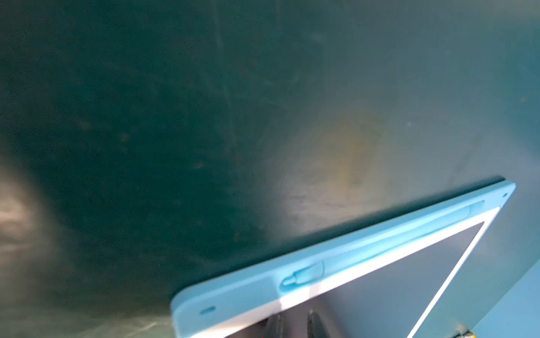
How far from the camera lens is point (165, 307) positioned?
76mm

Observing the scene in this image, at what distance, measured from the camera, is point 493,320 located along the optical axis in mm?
446

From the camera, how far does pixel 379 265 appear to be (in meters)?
0.111

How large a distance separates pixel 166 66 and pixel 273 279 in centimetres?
6.5

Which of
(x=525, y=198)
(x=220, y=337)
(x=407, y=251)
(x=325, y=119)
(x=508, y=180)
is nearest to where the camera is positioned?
(x=325, y=119)

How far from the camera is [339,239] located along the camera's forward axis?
92 millimetres

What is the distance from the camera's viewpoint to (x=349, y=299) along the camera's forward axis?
0.381 ft

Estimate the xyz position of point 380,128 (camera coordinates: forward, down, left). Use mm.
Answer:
(72, -11, -33)

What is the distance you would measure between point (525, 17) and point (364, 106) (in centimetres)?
6.3

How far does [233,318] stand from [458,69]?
0.101 m

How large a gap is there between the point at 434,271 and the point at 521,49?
0.128 meters

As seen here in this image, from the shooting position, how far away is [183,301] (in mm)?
72

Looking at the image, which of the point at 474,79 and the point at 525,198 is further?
the point at 525,198

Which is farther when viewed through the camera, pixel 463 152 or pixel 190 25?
pixel 463 152

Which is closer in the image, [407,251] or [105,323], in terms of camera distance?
[105,323]

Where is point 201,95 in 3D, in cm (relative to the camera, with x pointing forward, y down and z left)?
(4.9, -1.3, 1.2)

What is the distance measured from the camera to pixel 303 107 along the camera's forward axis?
0.059 meters

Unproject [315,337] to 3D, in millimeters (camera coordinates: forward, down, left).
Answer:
(77, 48, -14)

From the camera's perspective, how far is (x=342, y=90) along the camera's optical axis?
6.0 cm

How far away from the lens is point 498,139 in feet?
0.347

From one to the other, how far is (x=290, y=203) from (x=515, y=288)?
603mm

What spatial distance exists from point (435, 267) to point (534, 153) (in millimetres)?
87

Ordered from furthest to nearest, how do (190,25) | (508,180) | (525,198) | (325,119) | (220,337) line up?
(525,198), (508,180), (220,337), (325,119), (190,25)
